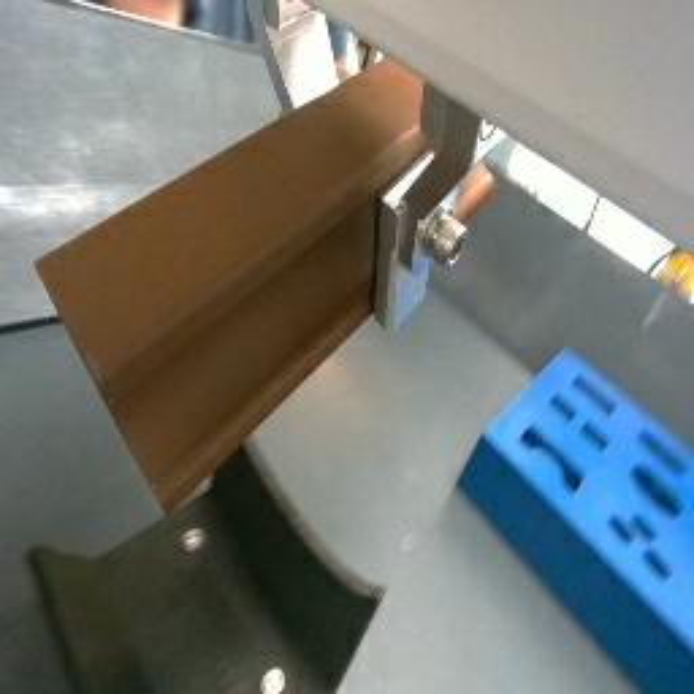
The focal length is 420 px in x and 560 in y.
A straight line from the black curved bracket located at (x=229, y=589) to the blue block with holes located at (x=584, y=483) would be 27.8 cm long.
